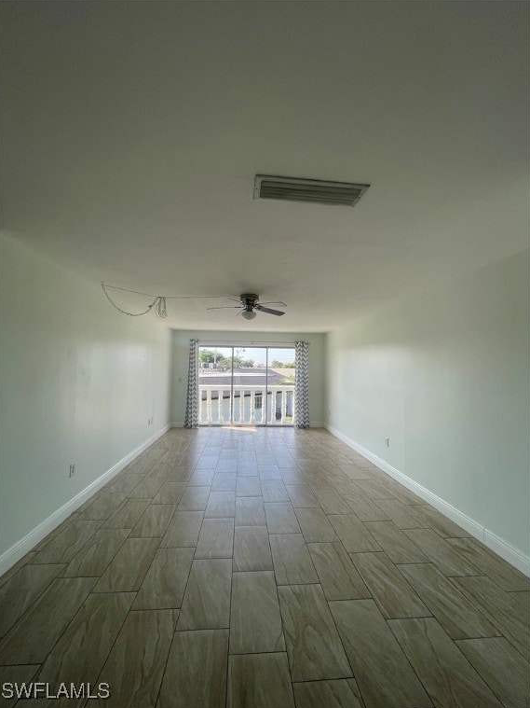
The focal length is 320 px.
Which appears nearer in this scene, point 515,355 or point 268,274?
point 515,355

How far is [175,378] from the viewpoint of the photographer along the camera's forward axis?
7185 millimetres

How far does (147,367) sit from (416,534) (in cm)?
445

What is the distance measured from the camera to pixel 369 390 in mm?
5011

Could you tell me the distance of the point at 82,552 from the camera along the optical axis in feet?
7.78

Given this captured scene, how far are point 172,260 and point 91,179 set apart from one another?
113cm

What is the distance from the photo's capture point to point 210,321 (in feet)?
18.9

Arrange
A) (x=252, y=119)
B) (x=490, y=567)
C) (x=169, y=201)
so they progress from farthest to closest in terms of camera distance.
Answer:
(x=490, y=567) → (x=169, y=201) → (x=252, y=119)

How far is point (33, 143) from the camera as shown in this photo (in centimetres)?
123

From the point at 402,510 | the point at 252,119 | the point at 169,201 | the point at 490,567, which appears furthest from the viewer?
the point at 402,510

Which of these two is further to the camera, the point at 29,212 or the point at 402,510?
the point at 402,510

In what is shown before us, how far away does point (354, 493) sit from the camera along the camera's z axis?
356 centimetres

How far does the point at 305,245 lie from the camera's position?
2231 mm

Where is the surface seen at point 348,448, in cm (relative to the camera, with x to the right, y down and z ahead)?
(147, 165, 561)

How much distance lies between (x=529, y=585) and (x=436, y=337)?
205 cm

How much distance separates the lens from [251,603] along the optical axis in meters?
1.88

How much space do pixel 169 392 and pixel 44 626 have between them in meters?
5.41

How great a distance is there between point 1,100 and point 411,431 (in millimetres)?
4073

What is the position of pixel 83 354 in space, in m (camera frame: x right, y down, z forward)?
(-1.82, 0.01, 3.20)

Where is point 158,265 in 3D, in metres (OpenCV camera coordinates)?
(-0.91, -0.76, 2.71)

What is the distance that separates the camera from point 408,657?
5.08 feet

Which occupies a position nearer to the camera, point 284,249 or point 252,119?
point 252,119

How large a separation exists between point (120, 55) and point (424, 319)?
341 centimetres
